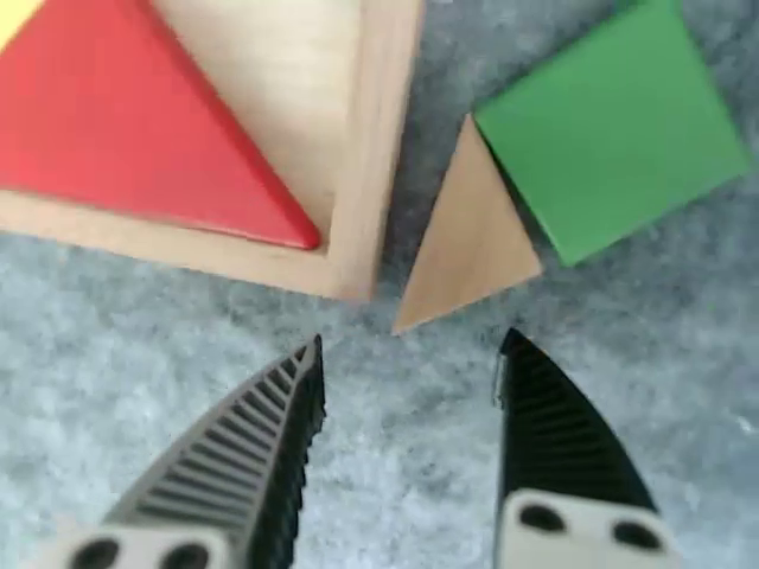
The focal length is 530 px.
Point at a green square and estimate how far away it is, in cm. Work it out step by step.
Pixel: (612, 126)
Edge pixels: (569, 50), (657, 216)
Span in the image = sqrt((657 - 569)**2 + (216 - 50)**2) = 188 px
Physical span ~ 3.6 cm
Distance from the camera = focal length * physical span / span in the image = 530 * 3.6 / 188 = 10.1 cm
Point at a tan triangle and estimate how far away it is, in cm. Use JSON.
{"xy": [465, 242], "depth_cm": 11.4}
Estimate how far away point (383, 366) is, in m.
0.136
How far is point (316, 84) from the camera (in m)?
0.114
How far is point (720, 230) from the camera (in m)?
0.113
